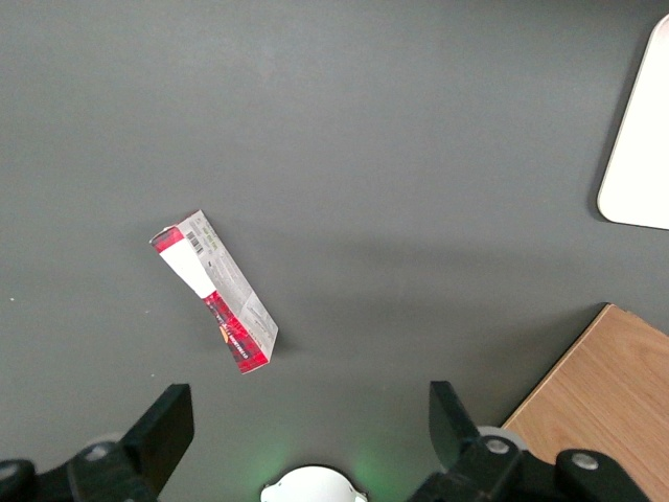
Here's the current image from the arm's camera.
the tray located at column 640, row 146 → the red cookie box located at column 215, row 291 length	590 mm
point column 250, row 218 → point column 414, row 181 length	237 mm
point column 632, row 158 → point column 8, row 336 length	962 mm
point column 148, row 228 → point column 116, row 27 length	259 mm
